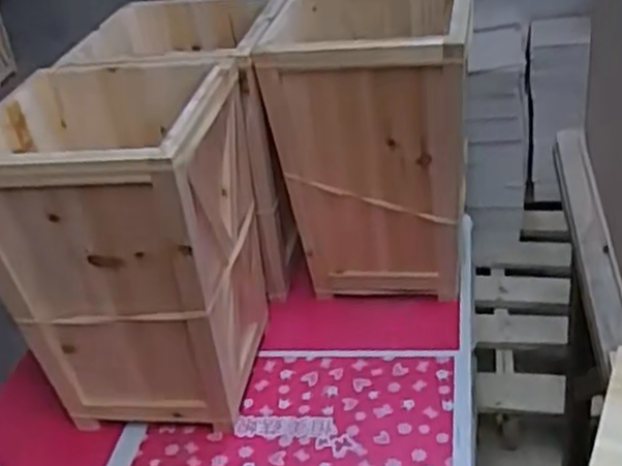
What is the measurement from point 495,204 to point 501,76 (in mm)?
339

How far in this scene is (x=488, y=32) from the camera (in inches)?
58.21

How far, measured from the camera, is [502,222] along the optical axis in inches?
67.82

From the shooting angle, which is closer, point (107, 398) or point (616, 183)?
point (616, 183)

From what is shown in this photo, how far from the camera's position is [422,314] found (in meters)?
1.062

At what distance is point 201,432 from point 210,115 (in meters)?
0.382

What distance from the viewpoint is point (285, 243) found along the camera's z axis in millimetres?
1157

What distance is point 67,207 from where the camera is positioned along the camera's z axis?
76.4 centimetres

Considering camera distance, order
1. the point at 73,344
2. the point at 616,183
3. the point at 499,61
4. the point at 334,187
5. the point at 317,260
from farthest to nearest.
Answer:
the point at 499,61
the point at 317,260
the point at 334,187
the point at 73,344
the point at 616,183

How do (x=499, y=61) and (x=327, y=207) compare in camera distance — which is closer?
(x=327, y=207)

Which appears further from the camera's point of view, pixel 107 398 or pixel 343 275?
pixel 343 275

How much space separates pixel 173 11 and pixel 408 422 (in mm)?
663

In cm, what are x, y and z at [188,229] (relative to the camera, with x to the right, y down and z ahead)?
(-11.7, -0.3, 75.0)

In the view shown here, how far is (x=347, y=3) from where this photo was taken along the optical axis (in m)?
1.080

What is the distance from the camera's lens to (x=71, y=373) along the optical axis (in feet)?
2.969

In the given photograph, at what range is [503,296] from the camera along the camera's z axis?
1585 mm

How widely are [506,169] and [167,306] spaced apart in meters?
1.022

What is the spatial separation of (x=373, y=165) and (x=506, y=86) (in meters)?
0.602

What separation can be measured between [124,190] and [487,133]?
3.298 ft

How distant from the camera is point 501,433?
4.450ft

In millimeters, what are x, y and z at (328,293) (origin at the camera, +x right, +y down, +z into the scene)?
(25, 87, 1114)

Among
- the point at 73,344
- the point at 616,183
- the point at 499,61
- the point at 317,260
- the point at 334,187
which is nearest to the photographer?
the point at 616,183

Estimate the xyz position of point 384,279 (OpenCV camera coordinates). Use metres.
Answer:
(0.103, 0.065, 1.080)
